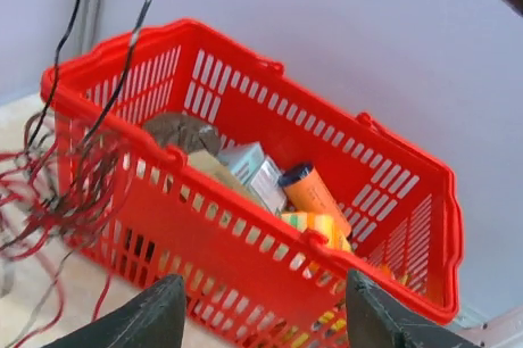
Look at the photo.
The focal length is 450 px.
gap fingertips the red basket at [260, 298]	13.4 in
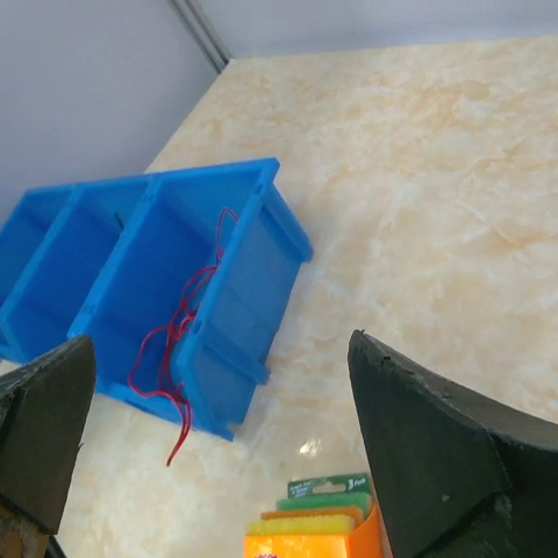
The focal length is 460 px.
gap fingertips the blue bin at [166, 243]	14.3 in
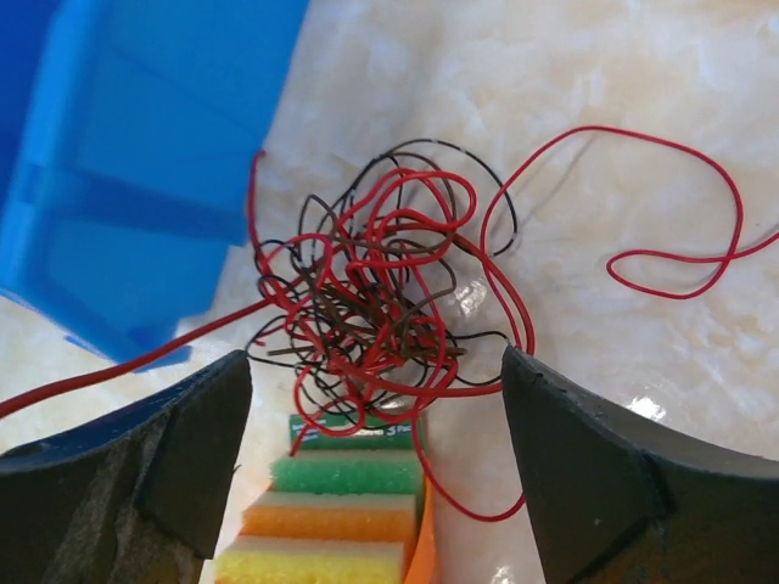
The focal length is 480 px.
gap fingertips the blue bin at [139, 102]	4.6 in
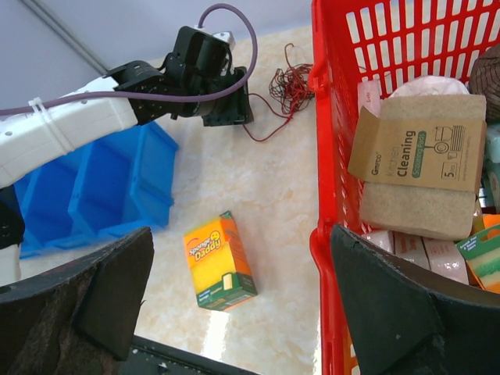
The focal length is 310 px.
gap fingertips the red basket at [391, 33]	14.1 in
